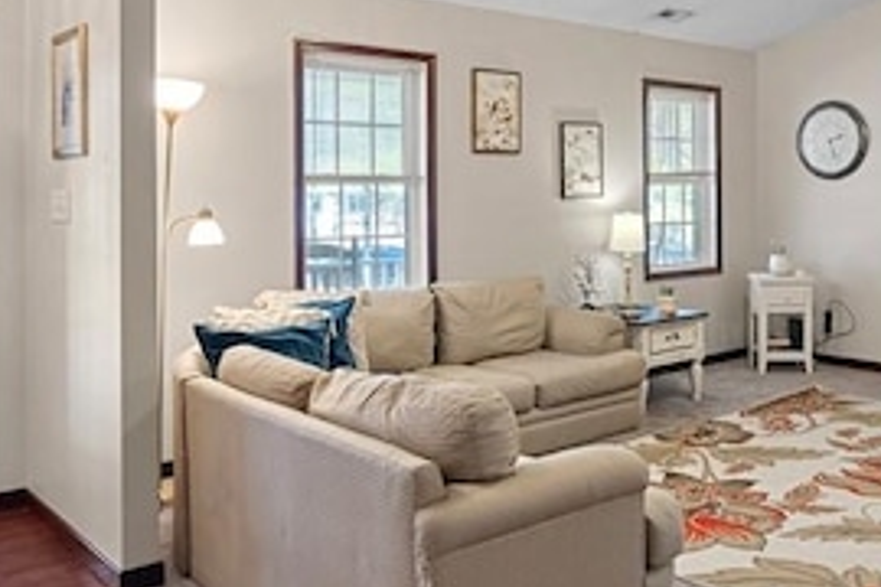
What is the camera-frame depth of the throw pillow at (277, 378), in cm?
314.5
